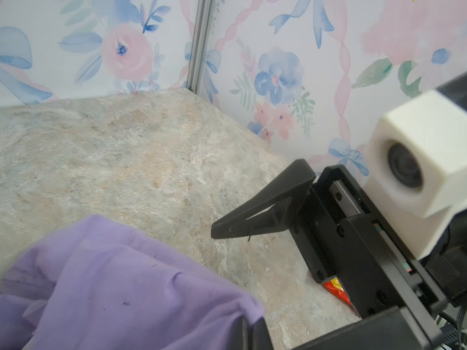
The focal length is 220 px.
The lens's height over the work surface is 27.8 cm.
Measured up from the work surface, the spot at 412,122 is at 26.7 cm.
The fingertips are 18.3 cm off the work surface.
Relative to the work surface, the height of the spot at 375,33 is 31.3 cm.
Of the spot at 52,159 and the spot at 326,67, the spot at 52,159 is lower.
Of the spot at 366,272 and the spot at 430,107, the spot at 366,272 is lower.
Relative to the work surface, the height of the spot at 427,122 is 26.9 cm.
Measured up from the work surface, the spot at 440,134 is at 26.9 cm.
